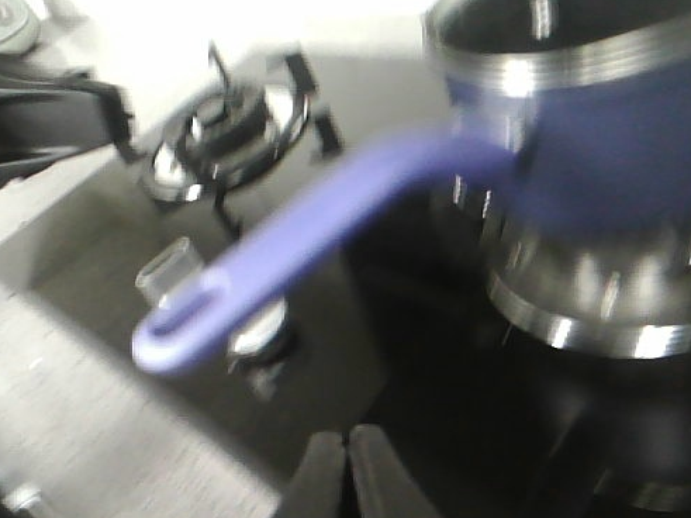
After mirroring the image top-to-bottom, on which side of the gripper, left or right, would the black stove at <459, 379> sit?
Right.

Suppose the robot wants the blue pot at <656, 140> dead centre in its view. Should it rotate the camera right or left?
Right.

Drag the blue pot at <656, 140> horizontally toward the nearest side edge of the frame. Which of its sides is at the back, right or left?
Left.

